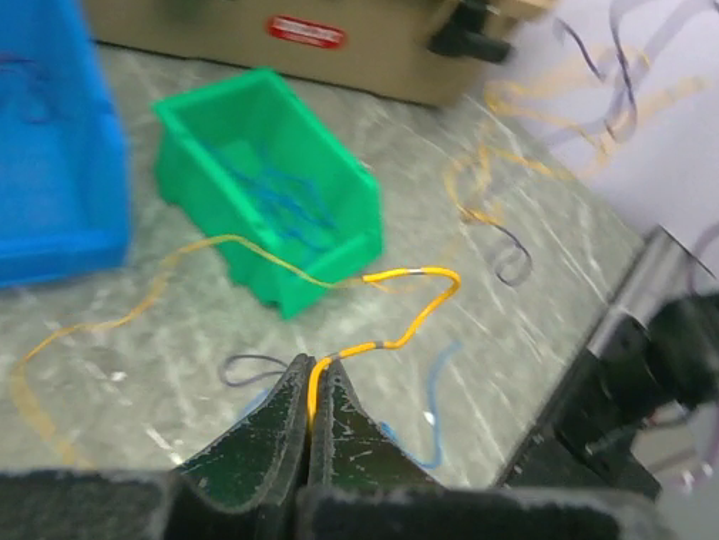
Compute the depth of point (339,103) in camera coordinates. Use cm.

66.5

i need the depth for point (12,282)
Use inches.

15.5

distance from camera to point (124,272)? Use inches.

17.9

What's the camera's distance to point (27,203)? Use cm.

44.8

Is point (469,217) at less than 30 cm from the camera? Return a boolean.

false

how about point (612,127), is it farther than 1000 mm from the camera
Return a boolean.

false

